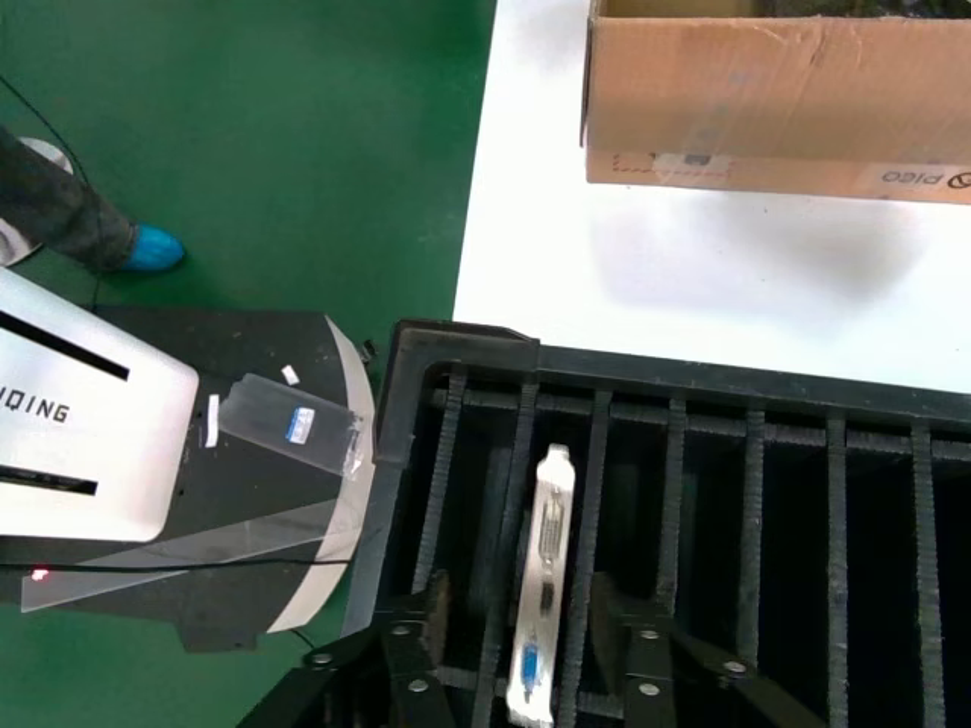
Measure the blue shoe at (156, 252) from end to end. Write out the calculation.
True span ≈ 9.8 cm
Endpoints: (149, 272), (164, 231)
Apparent span = √((164 - 149)² + (272 - 231)²) = 44 px
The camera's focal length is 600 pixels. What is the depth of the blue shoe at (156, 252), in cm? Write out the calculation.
Depth = focal length · true span / apparent span = 600 · 9.8 / 44 = 133.6 cm
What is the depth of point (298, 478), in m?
0.912
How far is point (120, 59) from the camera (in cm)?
157.8
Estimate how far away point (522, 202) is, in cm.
50.7
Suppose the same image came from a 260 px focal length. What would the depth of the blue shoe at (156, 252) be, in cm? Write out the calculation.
Depth = focal length · true span / apparent span = 260 · 9.8 / 44 = 57.9 cm
